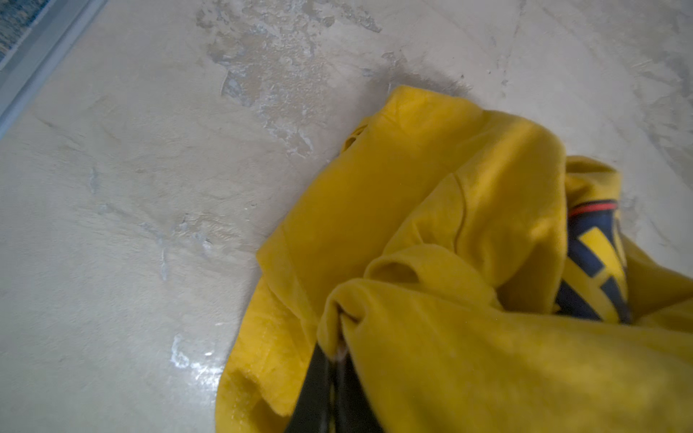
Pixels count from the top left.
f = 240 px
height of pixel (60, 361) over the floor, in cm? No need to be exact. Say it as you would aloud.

Zero centimetres.

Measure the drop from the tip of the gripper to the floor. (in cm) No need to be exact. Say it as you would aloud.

Seven centimetres.

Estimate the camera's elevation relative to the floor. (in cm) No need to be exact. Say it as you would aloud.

Seventeen centimetres.

